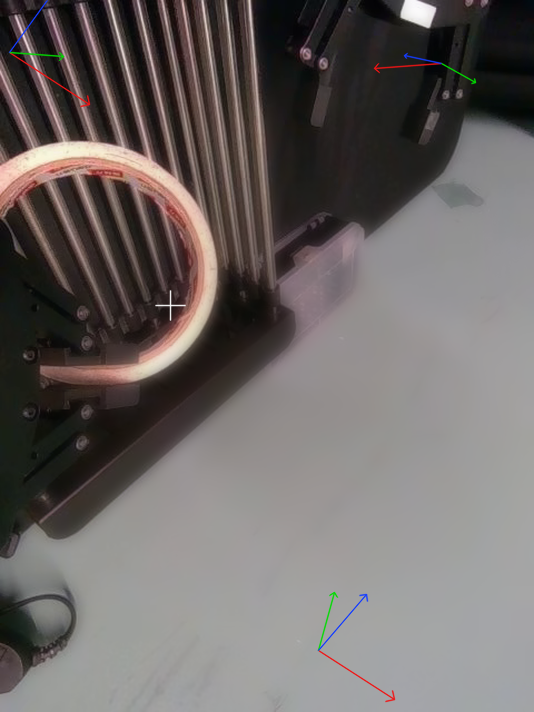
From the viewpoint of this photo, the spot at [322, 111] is 8.8 in away.
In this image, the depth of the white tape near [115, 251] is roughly 11.3 in.
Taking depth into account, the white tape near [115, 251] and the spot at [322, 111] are 6.0 in apart.
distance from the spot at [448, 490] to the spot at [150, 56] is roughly 13.9 in
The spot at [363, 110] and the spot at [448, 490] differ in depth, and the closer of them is the spot at [448, 490].
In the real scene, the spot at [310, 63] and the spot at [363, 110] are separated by 11.0 in, point to point.
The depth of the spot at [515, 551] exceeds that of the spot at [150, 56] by 2.3 in.
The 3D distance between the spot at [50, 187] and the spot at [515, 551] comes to 14.7 in.
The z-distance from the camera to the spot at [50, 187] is 9.1 in.
